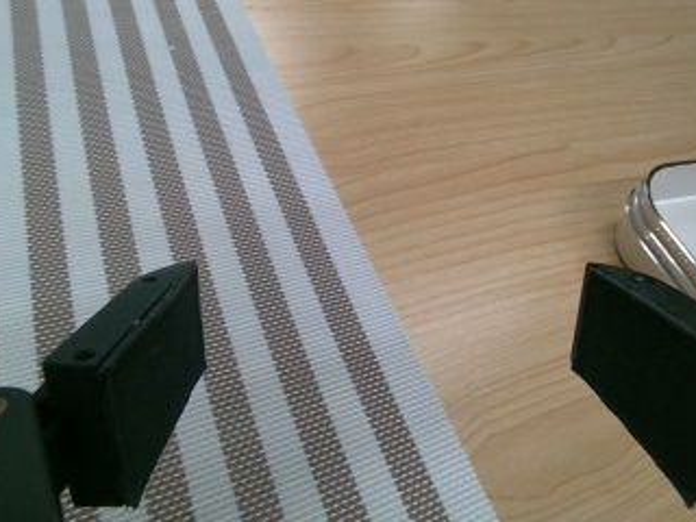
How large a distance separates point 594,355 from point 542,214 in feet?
0.47

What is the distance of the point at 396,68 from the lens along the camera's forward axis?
265mm

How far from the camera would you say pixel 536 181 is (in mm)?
235

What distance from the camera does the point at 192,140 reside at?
0.670 feet

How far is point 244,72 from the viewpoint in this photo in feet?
0.78

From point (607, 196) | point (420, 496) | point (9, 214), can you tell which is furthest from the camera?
point (607, 196)

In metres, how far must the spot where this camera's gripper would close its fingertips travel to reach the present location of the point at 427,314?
0.07

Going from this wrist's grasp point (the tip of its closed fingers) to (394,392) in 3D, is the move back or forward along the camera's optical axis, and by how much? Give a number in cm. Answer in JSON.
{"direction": "forward", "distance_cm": 4.6}

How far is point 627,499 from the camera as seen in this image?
15.5 centimetres

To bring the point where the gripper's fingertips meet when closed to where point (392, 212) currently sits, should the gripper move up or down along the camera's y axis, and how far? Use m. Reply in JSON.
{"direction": "up", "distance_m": 0.029}

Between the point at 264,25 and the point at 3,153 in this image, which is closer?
the point at 3,153

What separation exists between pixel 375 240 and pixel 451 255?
33mm

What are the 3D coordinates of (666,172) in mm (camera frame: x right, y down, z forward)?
(143, -39, 210)

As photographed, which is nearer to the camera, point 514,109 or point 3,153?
point 3,153

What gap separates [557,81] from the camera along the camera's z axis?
293 mm

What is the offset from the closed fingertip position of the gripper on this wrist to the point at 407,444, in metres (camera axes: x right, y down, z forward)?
(0.009, 0.051, 0.037)

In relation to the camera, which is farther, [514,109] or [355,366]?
[514,109]

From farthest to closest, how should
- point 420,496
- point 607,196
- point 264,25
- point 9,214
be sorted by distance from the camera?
1. point 264,25
2. point 607,196
3. point 9,214
4. point 420,496

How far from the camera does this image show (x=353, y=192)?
20.7 centimetres

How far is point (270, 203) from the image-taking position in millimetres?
194

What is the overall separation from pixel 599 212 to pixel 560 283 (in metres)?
0.06

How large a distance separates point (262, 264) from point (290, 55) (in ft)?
0.44

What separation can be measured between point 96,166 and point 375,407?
5.58 inches

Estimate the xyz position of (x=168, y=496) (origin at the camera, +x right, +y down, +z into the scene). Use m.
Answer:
(-0.049, 0.065, 0.129)

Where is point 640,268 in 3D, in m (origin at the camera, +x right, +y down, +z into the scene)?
(0.126, 0.003, 0.202)

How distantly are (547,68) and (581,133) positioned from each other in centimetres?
6.1

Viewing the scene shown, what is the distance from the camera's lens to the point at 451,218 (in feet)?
0.69
